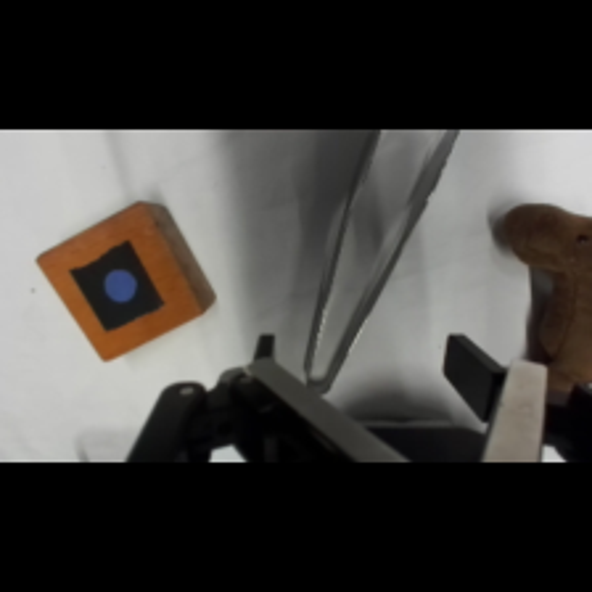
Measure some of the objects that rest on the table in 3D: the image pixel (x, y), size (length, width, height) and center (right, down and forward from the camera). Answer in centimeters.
- orange wooden block: [133, 278]; [9.3, 8.9, 4.0]; [-12.4, -1.2, 25.1] cm

